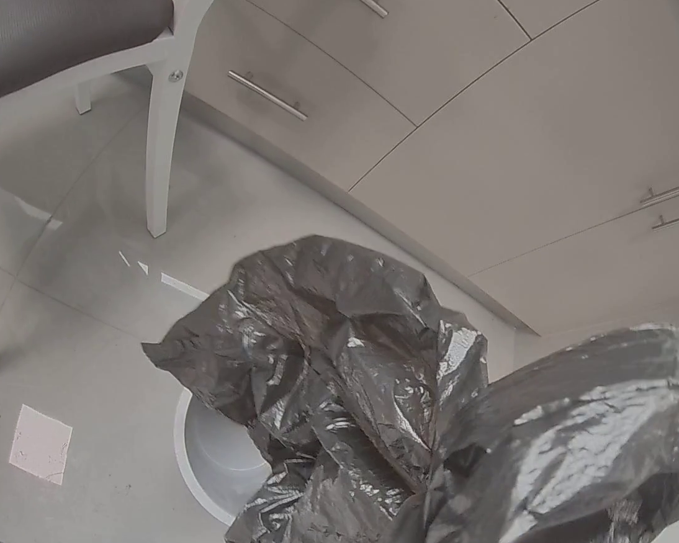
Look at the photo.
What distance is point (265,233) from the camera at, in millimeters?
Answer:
696 mm
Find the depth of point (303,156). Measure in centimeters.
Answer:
64.6 cm
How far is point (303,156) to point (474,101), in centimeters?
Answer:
33.7 cm
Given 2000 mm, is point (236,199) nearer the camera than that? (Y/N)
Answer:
Y
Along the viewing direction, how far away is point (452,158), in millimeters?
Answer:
536 mm
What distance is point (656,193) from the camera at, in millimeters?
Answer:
393 mm
